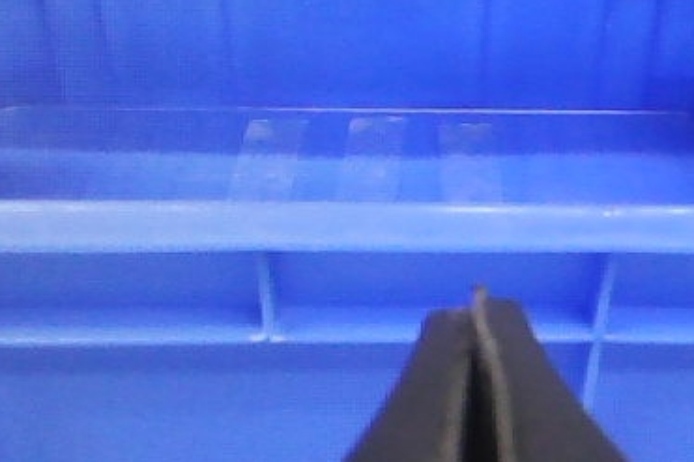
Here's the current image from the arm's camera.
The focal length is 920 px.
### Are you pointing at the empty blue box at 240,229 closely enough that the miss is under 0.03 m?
No

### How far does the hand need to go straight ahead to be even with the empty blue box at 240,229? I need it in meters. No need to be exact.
Roughly 0.06 m

